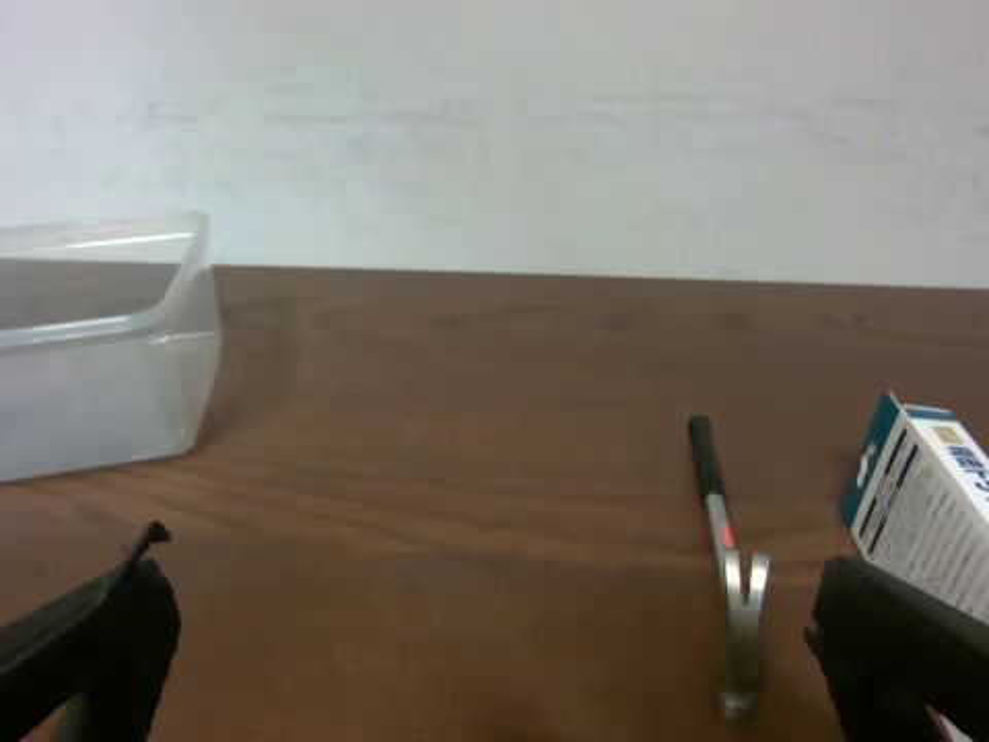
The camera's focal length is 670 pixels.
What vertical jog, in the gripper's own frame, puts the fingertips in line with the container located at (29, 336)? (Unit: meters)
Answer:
The gripper's vertical error to the container located at (29, 336), expressed in its own frame, is 0.050m down.
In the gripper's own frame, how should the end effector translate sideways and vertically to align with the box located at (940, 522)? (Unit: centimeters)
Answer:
To center the box located at (940, 522) on the tool axis, the gripper moves 17.6cm right and 9.2cm down.
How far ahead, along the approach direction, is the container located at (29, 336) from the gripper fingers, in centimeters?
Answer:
For the fingertips to be even with the container located at (29, 336), the arm must advance 22.8cm.
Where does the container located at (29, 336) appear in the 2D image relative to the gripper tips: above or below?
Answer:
The container located at (29, 336) appears above the gripper tips in the 2D image.
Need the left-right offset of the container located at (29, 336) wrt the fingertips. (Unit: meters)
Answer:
I need to move sideways to line up with the container located at (29, 336), and the move is 0.226m left.
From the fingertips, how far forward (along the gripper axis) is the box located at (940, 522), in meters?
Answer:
Along where the gripper points, the separation between its tips and the box located at (940, 522) is 0.141m.
